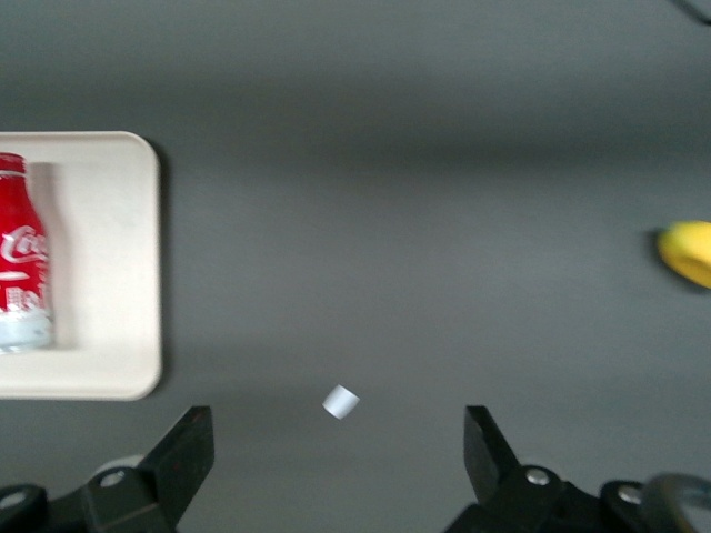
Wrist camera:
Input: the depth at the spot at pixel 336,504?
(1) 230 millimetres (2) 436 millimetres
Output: 2
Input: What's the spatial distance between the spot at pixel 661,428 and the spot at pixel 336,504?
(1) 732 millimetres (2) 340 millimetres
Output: 2
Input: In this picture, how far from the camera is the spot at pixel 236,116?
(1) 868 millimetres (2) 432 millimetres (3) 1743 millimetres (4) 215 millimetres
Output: 2
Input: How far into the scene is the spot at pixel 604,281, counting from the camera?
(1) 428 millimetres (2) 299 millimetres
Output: 1
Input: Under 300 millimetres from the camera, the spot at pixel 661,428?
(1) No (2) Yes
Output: 1
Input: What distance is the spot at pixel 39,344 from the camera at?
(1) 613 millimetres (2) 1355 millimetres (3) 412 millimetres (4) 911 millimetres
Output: 3
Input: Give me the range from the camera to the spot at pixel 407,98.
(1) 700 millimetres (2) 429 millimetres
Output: 2
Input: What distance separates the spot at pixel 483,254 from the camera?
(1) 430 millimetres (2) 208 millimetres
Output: 1
